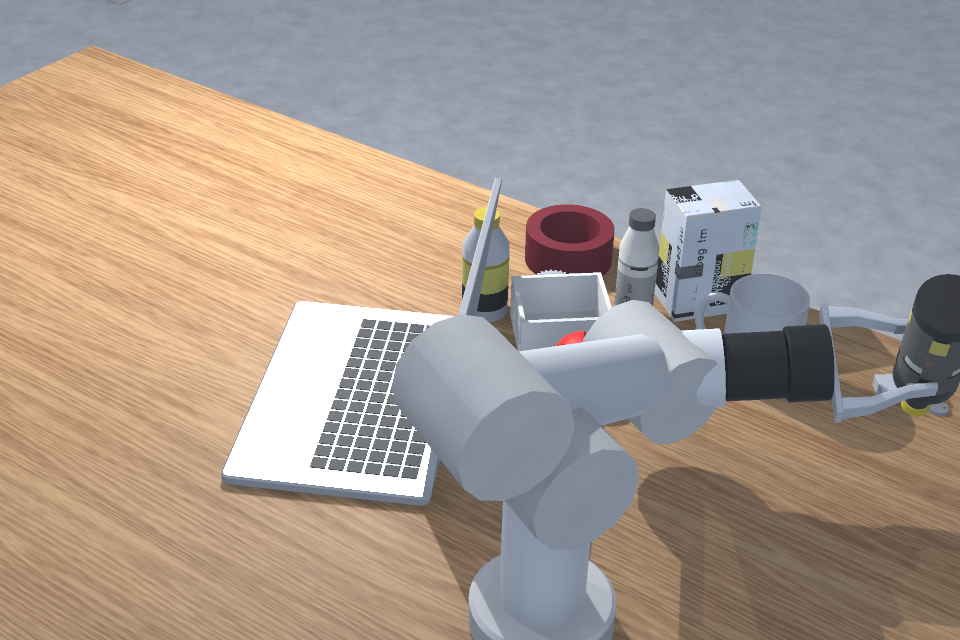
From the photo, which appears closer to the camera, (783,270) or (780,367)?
(780,367)

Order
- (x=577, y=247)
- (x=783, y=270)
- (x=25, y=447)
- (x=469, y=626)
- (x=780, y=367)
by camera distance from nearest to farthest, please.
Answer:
(x=469, y=626)
(x=780, y=367)
(x=25, y=447)
(x=577, y=247)
(x=783, y=270)

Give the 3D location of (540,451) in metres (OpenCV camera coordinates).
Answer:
(0.046, 0.100, 1.064)

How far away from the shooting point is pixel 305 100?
3.66 metres

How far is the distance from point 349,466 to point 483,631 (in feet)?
0.89

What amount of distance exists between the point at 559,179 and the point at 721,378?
2.04 m

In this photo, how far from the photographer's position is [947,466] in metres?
1.46

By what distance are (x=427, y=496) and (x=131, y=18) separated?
3034 mm

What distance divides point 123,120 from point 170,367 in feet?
2.02

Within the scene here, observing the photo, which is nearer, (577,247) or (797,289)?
(797,289)

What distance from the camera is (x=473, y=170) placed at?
11.079ft

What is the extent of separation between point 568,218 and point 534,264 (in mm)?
87

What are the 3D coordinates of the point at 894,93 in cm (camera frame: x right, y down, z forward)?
(111.6, -61.0, 375.7)

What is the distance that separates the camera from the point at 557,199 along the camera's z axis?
3273 millimetres

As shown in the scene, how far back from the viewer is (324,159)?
197.2 centimetres

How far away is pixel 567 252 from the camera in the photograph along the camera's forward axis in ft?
5.58

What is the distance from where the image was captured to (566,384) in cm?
113.6

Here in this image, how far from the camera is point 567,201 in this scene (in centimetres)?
326.6

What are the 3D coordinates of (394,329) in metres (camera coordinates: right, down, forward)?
(-0.099, 0.011, 1.622)

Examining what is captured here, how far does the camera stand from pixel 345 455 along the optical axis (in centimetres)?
144.1

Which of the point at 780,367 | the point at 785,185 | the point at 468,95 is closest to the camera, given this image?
the point at 780,367

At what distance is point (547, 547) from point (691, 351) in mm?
277

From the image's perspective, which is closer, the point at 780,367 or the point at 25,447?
the point at 780,367
